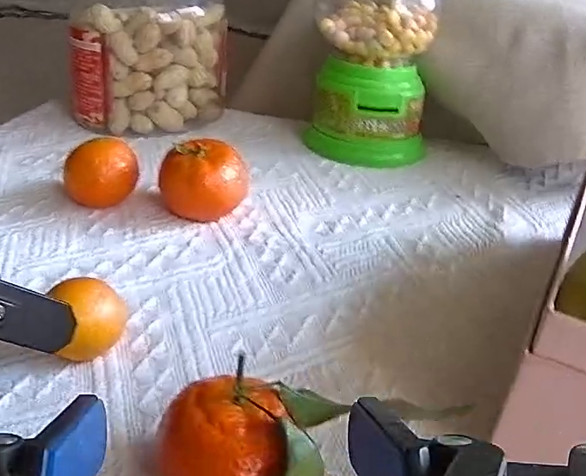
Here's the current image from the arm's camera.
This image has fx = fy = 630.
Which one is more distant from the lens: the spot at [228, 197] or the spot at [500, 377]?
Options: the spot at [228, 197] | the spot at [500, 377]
the spot at [228, 197]
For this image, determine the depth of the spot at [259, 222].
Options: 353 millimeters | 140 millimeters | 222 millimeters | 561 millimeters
353 millimeters
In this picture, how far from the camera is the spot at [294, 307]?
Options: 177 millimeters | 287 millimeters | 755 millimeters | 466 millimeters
287 millimeters
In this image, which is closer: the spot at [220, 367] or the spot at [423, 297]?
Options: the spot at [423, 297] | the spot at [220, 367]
the spot at [220, 367]
